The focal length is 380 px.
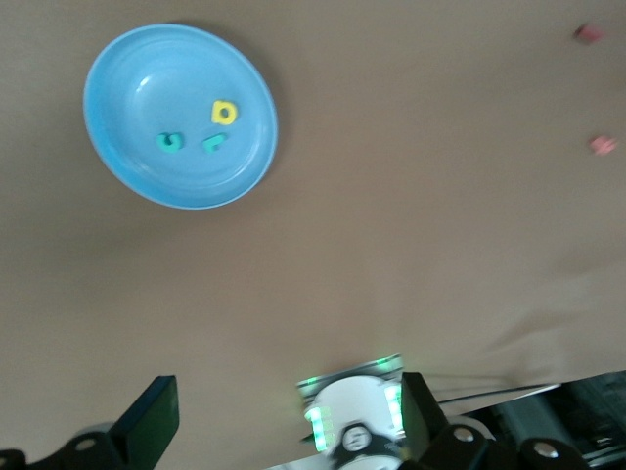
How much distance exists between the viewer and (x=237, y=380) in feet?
2.22

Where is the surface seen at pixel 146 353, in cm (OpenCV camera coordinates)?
(-27.7, 18.7, 61.5)

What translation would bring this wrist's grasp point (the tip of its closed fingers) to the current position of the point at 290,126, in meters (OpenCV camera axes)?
(-0.019, -0.194, 0.281)

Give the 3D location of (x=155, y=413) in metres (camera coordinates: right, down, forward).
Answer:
(-0.055, 0.059, 0.128)

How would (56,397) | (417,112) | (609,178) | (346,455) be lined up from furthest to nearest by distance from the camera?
(56,397), (346,455), (609,178), (417,112)

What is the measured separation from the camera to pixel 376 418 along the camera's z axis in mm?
644

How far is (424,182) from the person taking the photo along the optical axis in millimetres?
505

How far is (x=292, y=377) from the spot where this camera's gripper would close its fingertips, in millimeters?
557

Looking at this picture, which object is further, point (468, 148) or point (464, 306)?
point (464, 306)

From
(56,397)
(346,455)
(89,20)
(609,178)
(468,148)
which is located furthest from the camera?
(56,397)

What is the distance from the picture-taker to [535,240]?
579 mm

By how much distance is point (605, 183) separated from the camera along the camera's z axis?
0.54 m

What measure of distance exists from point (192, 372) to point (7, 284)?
0.30 m

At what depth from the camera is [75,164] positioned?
0.44 metres

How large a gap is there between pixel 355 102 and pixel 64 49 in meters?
0.31

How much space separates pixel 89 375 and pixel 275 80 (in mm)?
562

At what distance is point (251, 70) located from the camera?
385 millimetres

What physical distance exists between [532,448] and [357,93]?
0.40 meters

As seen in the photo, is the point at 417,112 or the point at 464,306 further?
the point at 464,306

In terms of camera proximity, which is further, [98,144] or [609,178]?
[609,178]

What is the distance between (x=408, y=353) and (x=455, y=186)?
0.33 m

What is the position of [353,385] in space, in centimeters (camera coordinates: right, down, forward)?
(6.8, 26.4, 68.5)

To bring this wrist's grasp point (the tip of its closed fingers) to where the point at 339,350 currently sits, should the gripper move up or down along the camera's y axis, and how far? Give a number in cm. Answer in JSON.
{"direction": "down", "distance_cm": 13.1}

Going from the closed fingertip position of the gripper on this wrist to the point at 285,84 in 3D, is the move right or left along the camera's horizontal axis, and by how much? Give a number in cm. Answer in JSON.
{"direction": "left", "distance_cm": 2.4}

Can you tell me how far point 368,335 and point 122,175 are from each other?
0.45m

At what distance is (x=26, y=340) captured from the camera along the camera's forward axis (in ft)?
1.88

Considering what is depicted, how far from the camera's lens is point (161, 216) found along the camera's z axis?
19.24 inches
